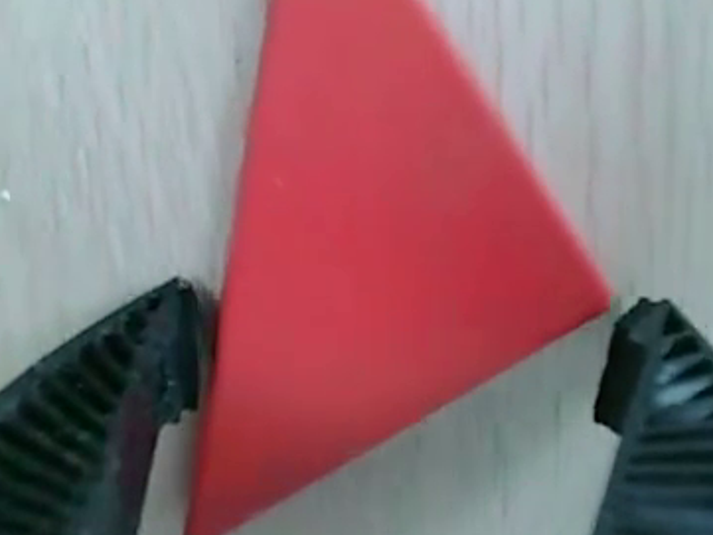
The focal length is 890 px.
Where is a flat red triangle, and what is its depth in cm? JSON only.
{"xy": [392, 224], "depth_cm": 11.4}
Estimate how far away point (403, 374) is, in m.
0.121
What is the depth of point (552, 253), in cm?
11.7
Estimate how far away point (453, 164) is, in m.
0.112
